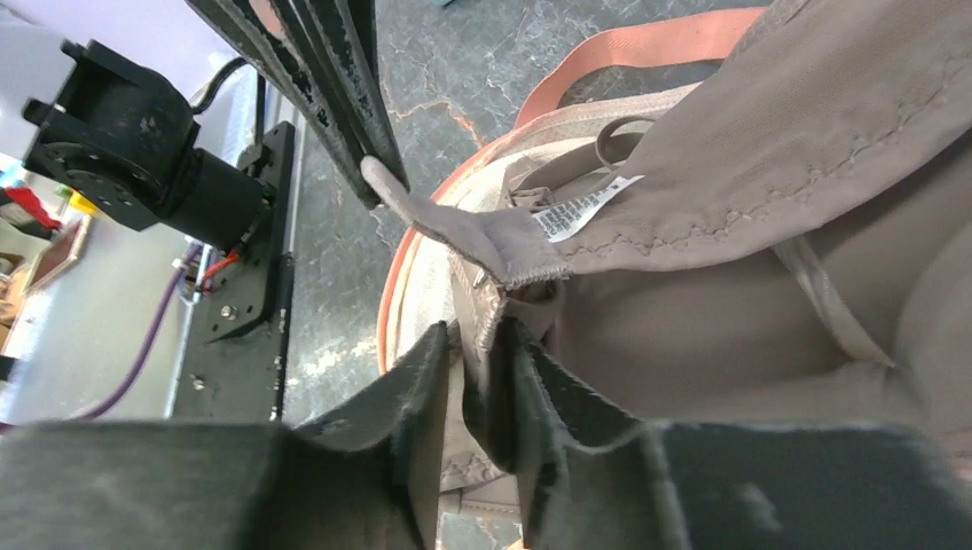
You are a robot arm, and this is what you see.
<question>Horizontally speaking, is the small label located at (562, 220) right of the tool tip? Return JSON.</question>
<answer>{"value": true}</answer>
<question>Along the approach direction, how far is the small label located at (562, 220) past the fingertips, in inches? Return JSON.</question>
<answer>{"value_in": 0.3}</answer>
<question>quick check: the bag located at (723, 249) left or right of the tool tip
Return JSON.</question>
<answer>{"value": "right"}</answer>
